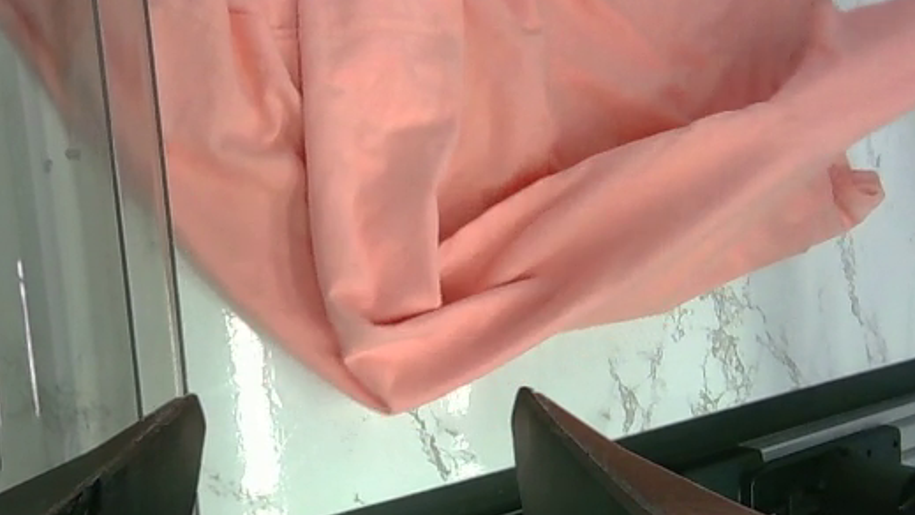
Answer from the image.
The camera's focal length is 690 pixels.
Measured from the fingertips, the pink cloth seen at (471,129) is 26 cm away.
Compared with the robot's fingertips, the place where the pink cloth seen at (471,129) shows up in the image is higher.
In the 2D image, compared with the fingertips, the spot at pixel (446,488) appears lower.
